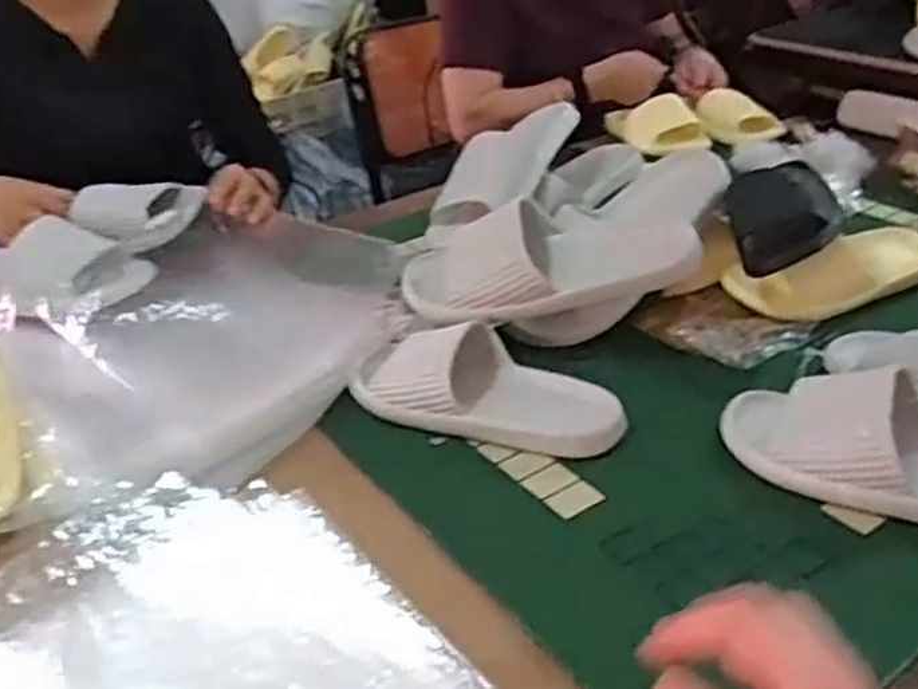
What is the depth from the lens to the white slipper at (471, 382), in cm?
80.2
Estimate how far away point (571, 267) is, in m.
0.850
